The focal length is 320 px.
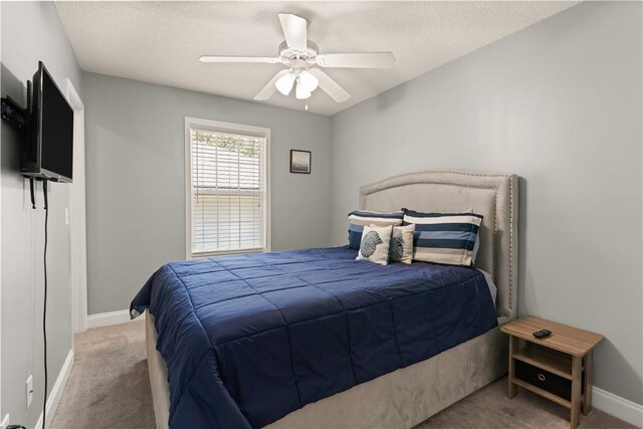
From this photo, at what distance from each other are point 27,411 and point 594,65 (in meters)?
3.66

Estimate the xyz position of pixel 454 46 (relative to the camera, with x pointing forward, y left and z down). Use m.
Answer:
(2.68, -1.11, -1.40)

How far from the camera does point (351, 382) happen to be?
1502 mm

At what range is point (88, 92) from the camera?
320 cm

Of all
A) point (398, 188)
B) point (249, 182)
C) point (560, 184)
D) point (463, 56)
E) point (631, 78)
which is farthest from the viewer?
point (249, 182)

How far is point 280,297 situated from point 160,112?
2.94 metres

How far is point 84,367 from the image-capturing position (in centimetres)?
249

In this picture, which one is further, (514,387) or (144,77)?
(144,77)

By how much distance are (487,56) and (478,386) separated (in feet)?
8.27

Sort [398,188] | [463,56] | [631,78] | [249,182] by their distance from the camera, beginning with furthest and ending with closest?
1. [249,182]
2. [398,188]
3. [463,56]
4. [631,78]

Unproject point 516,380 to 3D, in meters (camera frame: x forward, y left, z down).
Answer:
(2.08, -1.26, 1.07)

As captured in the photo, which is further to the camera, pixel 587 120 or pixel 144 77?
pixel 144 77

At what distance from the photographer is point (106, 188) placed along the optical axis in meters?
3.30

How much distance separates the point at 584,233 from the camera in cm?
208

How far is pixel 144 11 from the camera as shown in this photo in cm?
220

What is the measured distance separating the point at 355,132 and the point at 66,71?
297 centimetres

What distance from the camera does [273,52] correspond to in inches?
109

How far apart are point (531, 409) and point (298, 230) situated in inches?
124

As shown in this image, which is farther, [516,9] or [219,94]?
[219,94]

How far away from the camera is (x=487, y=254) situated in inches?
98.6

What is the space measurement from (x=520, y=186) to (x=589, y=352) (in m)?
1.16

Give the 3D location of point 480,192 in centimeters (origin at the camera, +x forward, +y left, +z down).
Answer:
(257, -127, -18)

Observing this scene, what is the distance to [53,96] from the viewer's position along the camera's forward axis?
1575 millimetres
